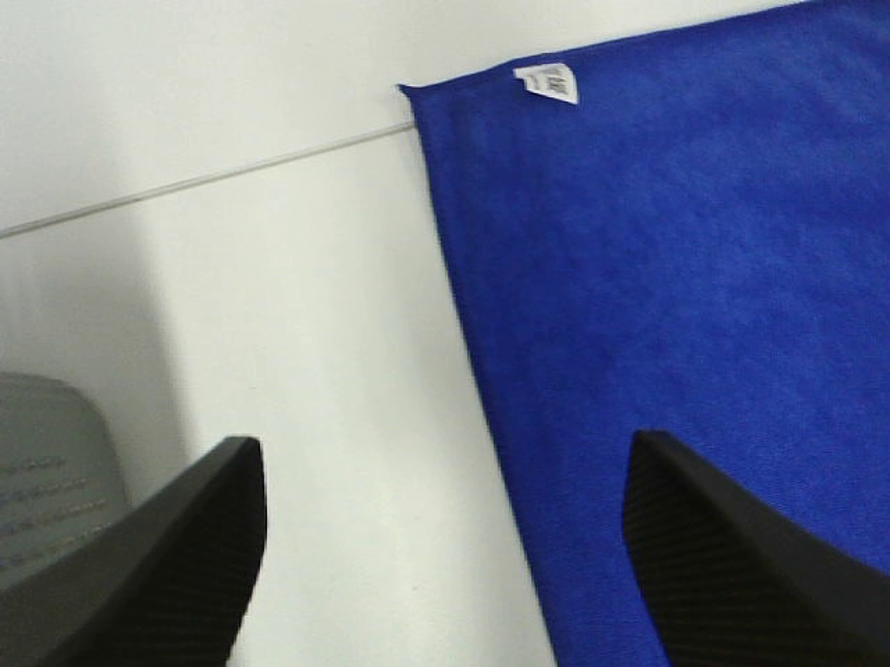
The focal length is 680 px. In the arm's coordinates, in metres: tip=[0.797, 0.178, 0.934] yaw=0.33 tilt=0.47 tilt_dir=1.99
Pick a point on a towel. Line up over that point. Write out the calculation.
Towel: at (665, 243)
Where the gripper would land: (452, 412)
Offset right in the picture ≈ 0.102 m
Offset up in the picture ≈ 0.085 m
Picture right, in the arm's axes = (cos(yaw), sin(yaw)) = (cos(0.33), sin(0.33)) = (0.946, 0.324)
Picture up, in the arm's axes = (-sin(yaw), cos(yaw)) = (-0.324, 0.946)
Move = offset right · picture right + offset up · picture up = 0.102 · (0.946, 0.324) + 0.085 · (-0.324, 0.946) = (0.069, 0.113) m
New position = tip + move = (0.797, 0.178) + (0.069, 0.113) = (0.866, 0.291) m
Length of the move = √(0.069² + 0.113²) = 0.132 m
Lined up to begin with (within 0.02 m)? 0.132 ≥ 0.02, so no
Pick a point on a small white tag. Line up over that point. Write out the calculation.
Small white tag: at (551, 79)
Where the gripper would land: (452, 412)
Offset right in the picture ≈ 0.047 m
Offset up in the picture ≈ 0.167 m
Picture right, in the arm's axes = (cos(yaw), sin(yaw)) = (cos(0.33), sin(0.33)) = (0.946, 0.324)
Picture up, in the arm's axes = (-sin(yaw), cos(yaw)) = (-0.324, 0.946)
Move = offset right · picture right + offset up · picture up = 0.047 · (0.946, 0.324) + 0.167 · (-0.324, 0.946) = (-0.010, 0.173) m
New position = tip + move = (0.797, 0.178) + (-0.010, 0.173) = (0.787, 0.351) m
Length of the move = √((-0.010)² + 0.173²) = 0.173 m
Lined up to begin with (within 0.02 m)? 0.173 ≥ 0.02, so no
